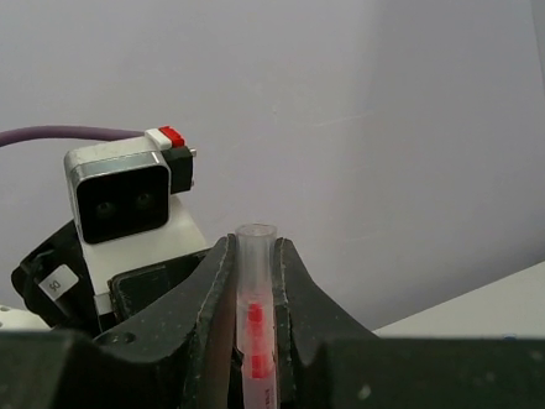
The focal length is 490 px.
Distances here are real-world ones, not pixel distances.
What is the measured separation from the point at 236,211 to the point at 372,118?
0.25m

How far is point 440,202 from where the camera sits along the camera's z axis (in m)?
0.77

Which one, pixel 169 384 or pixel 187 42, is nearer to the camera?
pixel 169 384

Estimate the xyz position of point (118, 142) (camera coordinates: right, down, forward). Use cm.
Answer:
(-7.1, -2.9, 22.3)

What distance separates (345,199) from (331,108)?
14.1cm

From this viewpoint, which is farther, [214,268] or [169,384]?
[214,268]

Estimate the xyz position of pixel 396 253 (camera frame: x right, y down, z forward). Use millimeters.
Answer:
(200, 80, 782)

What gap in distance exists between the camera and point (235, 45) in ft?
2.17

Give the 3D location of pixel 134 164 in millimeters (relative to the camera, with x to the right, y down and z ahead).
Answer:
(-60, -17, 210)

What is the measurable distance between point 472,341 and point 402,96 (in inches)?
28.53

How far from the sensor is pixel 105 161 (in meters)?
0.21

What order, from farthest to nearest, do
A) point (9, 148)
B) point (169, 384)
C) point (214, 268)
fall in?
point (9, 148), point (214, 268), point (169, 384)

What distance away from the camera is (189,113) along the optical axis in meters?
0.67

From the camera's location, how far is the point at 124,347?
0.07m

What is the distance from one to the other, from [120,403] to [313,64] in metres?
0.68

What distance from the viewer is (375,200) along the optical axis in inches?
29.63

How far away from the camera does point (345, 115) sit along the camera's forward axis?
71.0 centimetres

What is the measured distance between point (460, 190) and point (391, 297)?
206 millimetres

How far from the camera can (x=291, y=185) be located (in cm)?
72.5

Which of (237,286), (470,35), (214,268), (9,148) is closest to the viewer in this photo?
(214,268)

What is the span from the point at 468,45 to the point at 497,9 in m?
0.07

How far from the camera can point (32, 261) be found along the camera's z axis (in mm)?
279

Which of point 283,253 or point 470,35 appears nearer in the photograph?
point 283,253
